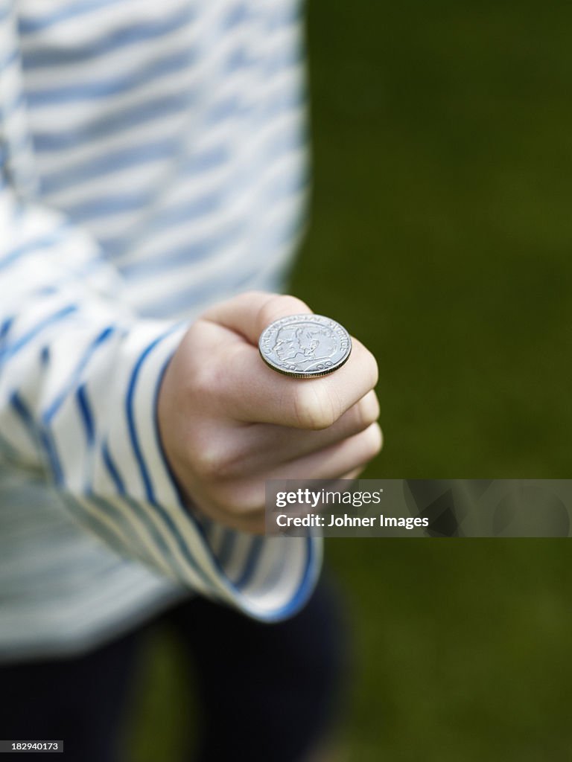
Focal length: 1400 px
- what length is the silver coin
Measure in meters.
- 0.025 m
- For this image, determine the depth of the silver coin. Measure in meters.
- 0.378 m
